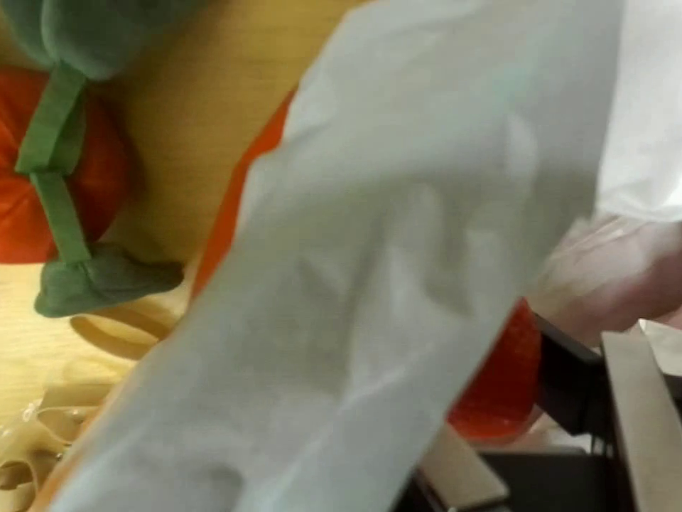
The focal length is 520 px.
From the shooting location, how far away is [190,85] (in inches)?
9.34

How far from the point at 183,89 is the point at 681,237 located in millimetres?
262

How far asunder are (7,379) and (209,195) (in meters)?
0.177

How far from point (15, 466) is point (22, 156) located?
243 millimetres

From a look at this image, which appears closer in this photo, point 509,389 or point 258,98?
point 509,389

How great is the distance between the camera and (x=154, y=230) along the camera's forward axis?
27.0 cm

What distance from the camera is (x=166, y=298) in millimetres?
284

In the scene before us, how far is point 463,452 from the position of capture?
8.3 centimetres

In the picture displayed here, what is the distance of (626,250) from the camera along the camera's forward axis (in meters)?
0.276

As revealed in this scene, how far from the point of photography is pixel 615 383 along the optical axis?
106 mm

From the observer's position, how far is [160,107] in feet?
0.792

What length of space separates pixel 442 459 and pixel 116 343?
253 mm

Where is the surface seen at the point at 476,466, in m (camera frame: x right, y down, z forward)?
(0.020, 0.032, 0.078)

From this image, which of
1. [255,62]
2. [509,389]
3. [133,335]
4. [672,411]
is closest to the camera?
[672,411]

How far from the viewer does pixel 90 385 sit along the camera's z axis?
1.030ft

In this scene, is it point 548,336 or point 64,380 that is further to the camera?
point 64,380

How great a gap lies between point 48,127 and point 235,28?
0.089 m

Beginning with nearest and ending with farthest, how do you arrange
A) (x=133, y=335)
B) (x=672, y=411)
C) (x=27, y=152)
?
(x=672, y=411) → (x=27, y=152) → (x=133, y=335)

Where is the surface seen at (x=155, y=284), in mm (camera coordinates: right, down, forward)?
(-92, 14, 260)

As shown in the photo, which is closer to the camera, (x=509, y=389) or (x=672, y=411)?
(x=672, y=411)

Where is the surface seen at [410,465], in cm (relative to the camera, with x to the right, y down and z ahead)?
(1.1, 3.3, 8.2)

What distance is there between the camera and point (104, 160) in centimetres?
21.8

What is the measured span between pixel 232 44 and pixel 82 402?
230 millimetres
